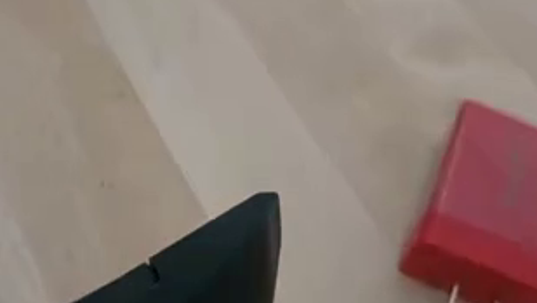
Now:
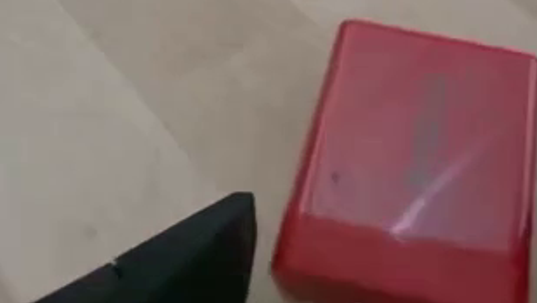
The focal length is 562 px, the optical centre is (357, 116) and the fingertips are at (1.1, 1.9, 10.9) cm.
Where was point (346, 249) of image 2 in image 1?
[463, 236]
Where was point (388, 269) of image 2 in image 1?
[488, 255]
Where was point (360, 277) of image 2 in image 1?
[472, 257]
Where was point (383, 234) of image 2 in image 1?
[486, 233]
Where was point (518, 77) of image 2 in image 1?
out of view
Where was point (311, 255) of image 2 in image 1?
[442, 238]
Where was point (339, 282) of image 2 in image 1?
[458, 258]
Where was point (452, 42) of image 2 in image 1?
[531, 129]
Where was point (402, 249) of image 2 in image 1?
[497, 245]
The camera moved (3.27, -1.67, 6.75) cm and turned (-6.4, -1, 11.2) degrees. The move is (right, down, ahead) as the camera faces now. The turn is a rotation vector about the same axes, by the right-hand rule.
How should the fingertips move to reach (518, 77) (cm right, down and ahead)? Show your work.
In image 1: out of view, so can't triangulate
Estimated depth ≈ 10.9 cm
Right of the camera = (x - centre x) * depth / focal length = (518 - 357) * 10.9 / 562 = 3.1 cm
Down from the camera = (y - centre y) * depth / focal length = (77 - 116) * 10.9 / 562 = -0.8 cm
Offset = (right, down, depth) - fingertips = (3.1, -0.8, 10.9) - (1.1, 1.9, 10.9) = (2.0, -2.7, 0.0) cm
Between the fingers? no
